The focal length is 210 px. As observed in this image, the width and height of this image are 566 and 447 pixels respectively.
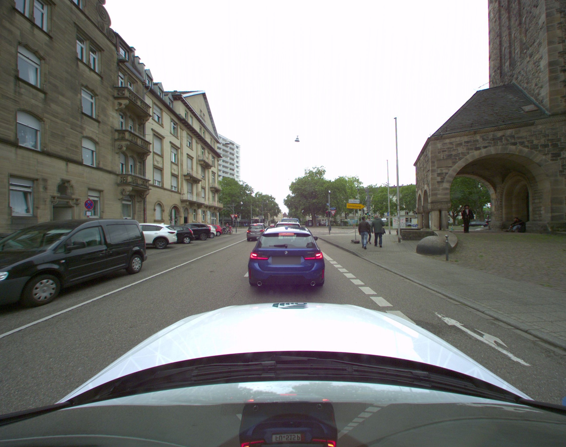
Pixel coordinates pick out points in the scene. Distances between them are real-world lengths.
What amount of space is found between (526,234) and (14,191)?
2800cm

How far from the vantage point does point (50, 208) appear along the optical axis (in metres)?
12.7

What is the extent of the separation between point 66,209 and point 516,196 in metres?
31.7

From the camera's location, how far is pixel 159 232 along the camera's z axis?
1381 cm

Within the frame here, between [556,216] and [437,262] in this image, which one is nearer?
[437,262]

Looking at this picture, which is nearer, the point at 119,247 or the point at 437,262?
the point at 119,247

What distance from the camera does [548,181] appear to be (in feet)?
38.3

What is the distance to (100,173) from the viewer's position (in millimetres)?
16178

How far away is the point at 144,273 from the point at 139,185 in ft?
51.2

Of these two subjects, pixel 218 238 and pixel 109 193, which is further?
pixel 218 238

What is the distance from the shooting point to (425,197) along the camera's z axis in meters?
16.6

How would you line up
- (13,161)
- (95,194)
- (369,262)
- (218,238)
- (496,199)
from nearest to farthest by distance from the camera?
(369,262) < (13,161) < (95,194) < (496,199) < (218,238)

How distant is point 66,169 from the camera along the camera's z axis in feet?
45.1

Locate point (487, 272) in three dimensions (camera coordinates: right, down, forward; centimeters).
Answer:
(555, 138, 588)

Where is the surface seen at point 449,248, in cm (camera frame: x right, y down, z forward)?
(666, 104, 866)

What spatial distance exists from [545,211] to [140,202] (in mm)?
30149

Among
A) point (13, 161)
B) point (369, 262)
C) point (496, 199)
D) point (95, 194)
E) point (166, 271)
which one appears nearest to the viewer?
point (166, 271)

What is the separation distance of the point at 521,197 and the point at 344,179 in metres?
60.6

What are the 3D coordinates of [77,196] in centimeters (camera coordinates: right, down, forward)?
(-1425, -169, 1438)

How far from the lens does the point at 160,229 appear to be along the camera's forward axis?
554 inches

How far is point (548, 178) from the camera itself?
11.7 meters

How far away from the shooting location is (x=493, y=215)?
1764 cm

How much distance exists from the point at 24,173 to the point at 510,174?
30473mm
